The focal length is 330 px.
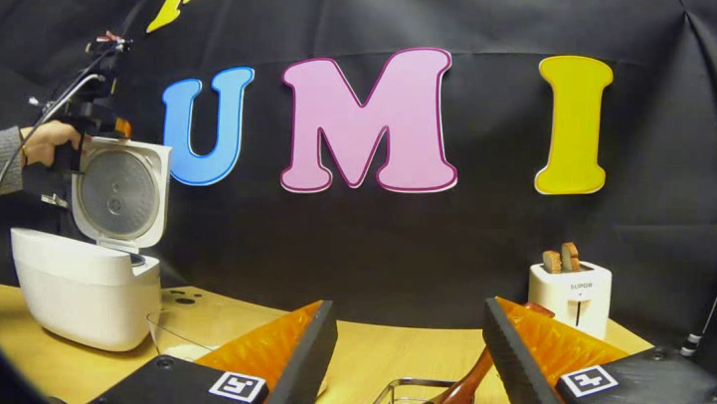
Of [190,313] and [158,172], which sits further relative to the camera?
[190,313]

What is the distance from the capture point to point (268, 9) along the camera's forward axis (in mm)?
674

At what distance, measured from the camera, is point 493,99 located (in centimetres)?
53.1

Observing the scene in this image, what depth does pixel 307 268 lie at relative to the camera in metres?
0.71

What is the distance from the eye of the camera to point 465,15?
1.765 ft

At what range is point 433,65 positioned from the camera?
1.830 ft

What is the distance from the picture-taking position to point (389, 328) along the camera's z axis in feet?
2.15

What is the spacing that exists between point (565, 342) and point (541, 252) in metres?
0.54

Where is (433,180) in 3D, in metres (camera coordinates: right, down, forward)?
(0.138, -0.044, 0.578)

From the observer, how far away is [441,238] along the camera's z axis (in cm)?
60.3

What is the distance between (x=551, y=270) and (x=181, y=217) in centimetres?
87.6

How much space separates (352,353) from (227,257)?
0.43 meters

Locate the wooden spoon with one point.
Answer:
(455, 398)

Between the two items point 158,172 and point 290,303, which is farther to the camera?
point 290,303

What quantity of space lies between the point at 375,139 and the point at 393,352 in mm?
461

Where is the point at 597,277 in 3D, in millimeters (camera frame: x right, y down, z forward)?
(363, 149, 384)

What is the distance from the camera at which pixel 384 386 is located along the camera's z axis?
0.40m
